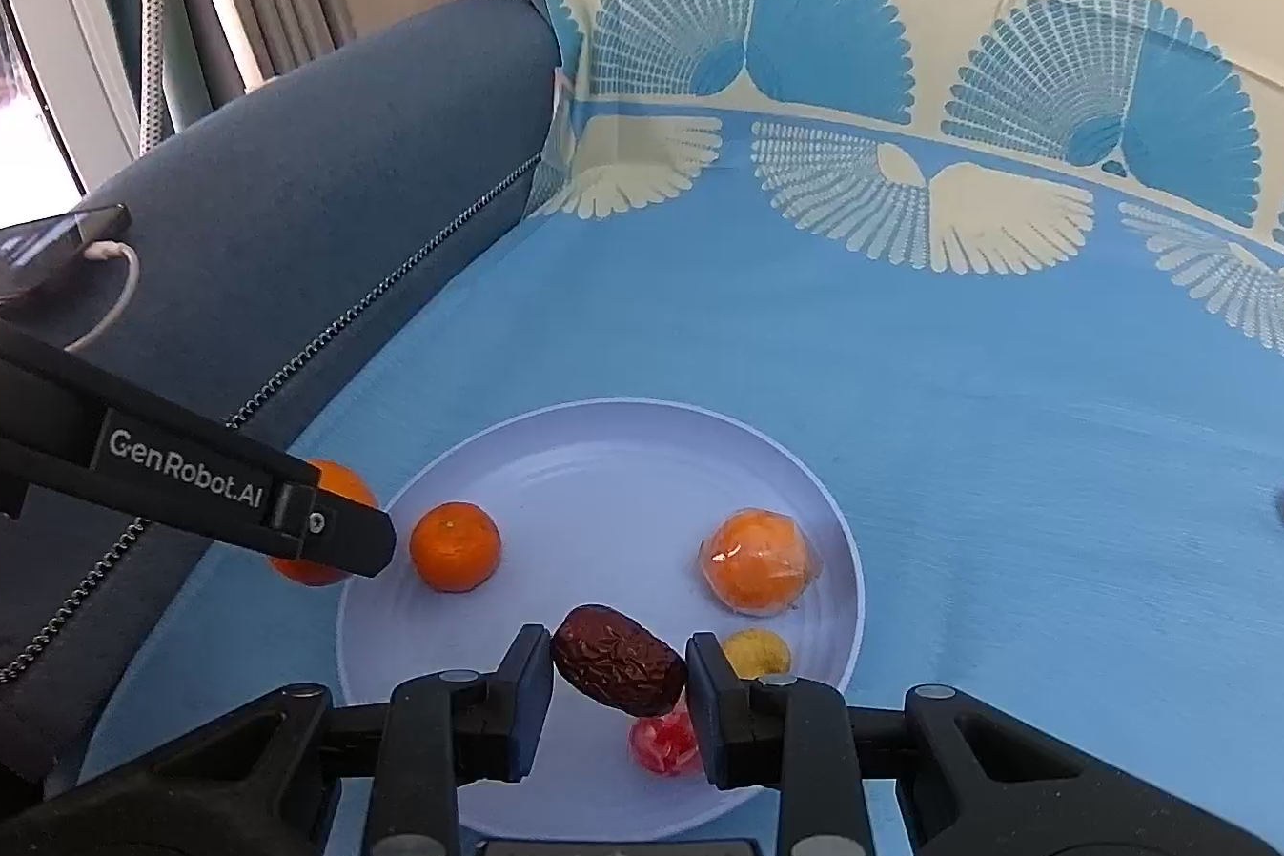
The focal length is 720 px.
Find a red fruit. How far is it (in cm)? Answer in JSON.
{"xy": [661, 746], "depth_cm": 21.7}
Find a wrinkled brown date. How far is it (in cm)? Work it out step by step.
Location: (607, 656)
Edge pixels: (595, 700), (641, 627)
Apparent span = sqrt((641 - 595)**2 + (700 - 627)**2) = 86 px
Physical span ~ 1.7 cm
Depth = focal length * physical span / apparent span = 720 * 1.7 / 86 = 14.2 cm
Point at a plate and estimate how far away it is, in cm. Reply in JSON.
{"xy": [602, 497], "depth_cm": 31.3}
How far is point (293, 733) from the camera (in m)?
0.08
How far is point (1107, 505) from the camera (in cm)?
27.4
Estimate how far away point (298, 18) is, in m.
0.75
